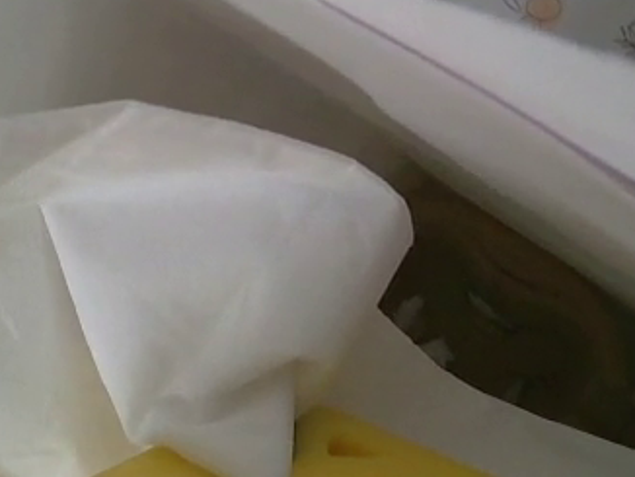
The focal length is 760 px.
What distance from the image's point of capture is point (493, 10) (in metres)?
0.296

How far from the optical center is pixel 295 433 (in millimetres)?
85

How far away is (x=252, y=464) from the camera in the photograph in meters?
0.077

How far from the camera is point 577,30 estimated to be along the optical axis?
11.30 inches

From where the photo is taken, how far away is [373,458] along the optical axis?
0.079 meters

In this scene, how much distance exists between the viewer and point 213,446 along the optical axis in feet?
0.260

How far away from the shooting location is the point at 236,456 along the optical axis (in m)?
0.081

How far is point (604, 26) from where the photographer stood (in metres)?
0.284

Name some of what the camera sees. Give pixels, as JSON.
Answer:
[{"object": "white napkin", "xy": [205, 257]}]
